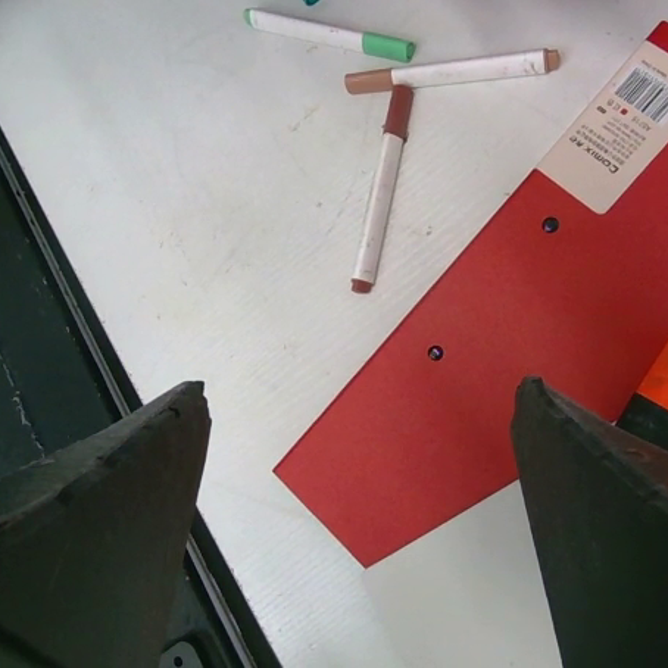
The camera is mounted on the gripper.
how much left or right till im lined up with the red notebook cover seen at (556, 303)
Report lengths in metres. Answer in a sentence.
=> The arm's lateral step to align the jaws with the red notebook cover is 0.095 meters right.
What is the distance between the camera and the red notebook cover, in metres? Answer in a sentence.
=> The red notebook cover appears at a camera distance of 0.310 meters.
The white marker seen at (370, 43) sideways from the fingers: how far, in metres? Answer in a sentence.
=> Relative to the jaws, the side-to-side position of the white marker seen at (370, 43) is 0.004 meters right.
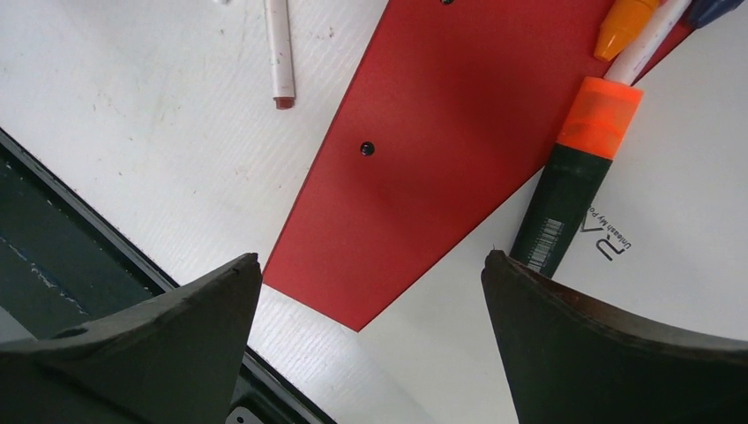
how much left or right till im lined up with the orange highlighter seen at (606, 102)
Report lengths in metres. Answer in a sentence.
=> The arm's lateral step to align the jaws with the orange highlighter seen at (606, 102) is 0.106 meters right.
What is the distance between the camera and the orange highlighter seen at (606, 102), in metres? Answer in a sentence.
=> The orange highlighter seen at (606, 102) appears at a camera distance of 0.171 meters.
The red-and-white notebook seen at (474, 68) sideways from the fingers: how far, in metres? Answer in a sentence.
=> Relative to the jaws, the side-to-side position of the red-and-white notebook is 0.051 meters right.
